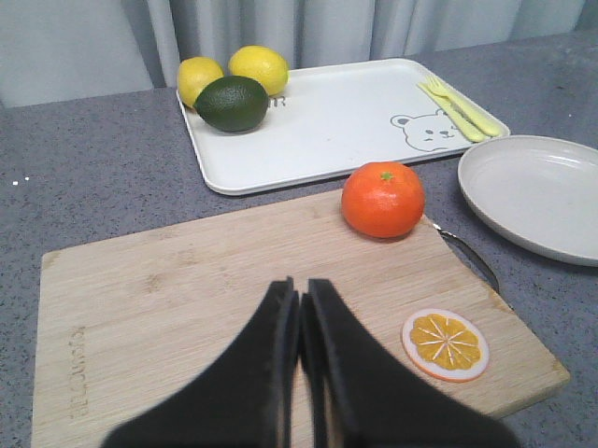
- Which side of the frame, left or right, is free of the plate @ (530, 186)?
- left
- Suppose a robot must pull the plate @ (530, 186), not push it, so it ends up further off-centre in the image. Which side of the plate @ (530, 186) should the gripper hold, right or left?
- right
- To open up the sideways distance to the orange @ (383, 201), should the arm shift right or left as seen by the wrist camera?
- left
